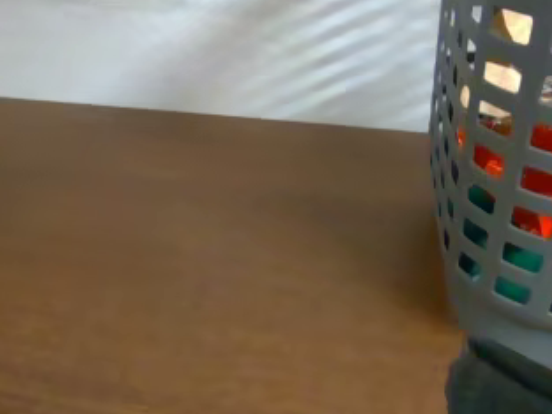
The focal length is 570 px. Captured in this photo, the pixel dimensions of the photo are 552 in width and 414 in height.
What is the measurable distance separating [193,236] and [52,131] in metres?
0.246

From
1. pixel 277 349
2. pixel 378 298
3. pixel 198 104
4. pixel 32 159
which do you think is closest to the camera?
pixel 277 349

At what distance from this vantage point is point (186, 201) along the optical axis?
0.475 meters

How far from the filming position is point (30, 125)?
0.581m

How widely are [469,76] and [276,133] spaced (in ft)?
1.043

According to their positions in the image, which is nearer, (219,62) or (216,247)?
(216,247)

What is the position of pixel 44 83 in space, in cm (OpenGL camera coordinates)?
(-27.2, 14.5, -63.5)

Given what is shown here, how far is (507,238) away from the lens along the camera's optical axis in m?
0.307

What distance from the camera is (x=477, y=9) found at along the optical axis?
0.315 metres

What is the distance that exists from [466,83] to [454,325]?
0.151 m

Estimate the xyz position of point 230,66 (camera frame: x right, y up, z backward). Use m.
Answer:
(-0.050, 0.151, -0.606)

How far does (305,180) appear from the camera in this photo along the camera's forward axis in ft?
1.715

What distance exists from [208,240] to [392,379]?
163mm

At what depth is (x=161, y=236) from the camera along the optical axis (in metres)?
0.430

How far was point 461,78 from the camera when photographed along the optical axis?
0.329 metres

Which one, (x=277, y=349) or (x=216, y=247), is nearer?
(x=277, y=349)

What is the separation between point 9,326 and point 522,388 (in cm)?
32.2

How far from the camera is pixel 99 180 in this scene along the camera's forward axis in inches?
19.54

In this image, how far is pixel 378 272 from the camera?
418 mm

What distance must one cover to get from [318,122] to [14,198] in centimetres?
32.8

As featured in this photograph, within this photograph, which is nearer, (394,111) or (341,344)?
(341,344)

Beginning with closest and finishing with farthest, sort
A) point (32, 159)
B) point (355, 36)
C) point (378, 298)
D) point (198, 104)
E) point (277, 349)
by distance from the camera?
point (277, 349) < point (378, 298) < point (32, 159) < point (355, 36) < point (198, 104)

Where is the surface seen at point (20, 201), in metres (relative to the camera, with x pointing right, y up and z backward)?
(-0.215, 0.004, -0.455)
